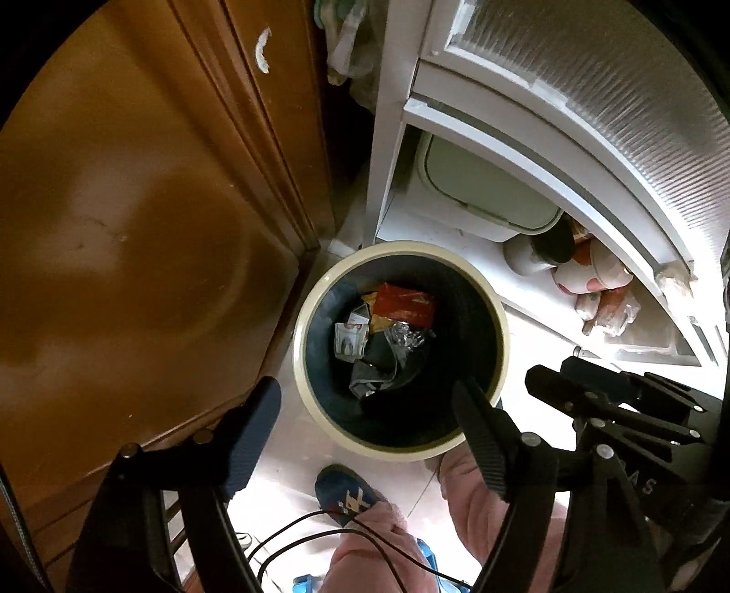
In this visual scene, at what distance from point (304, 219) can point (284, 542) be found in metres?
0.678

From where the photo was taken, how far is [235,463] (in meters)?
0.069

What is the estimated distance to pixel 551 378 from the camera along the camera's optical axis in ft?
0.443

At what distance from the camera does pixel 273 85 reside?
0.111 meters

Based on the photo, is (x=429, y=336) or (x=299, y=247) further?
(x=429, y=336)

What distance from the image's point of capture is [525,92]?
7.8 cm

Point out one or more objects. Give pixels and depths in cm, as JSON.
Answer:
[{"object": "crumpled foil ball", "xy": [406, 335], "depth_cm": 44.6}, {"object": "red snack wrapper", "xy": [404, 304], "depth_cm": 42.7}, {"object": "brown wooden cabinet", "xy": [137, 205], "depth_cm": 7.9}, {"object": "pale green lid", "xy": [484, 178], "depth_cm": 23.6}]

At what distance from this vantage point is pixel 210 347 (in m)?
0.207

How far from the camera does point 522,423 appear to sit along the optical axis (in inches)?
20.05

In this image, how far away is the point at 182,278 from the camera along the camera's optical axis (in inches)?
5.34

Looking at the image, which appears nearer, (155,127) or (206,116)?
(155,127)

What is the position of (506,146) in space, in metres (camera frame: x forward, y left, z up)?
(0.121, -0.078, 0.089)

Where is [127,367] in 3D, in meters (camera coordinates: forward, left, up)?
(0.108, 0.126, -0.031)

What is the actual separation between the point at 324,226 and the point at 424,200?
0.474 feet

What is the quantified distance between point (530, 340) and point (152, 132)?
24.55 inches

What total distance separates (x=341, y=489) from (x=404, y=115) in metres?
0.558

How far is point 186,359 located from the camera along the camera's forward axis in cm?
17.4

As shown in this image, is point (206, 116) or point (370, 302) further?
point (370, 302)
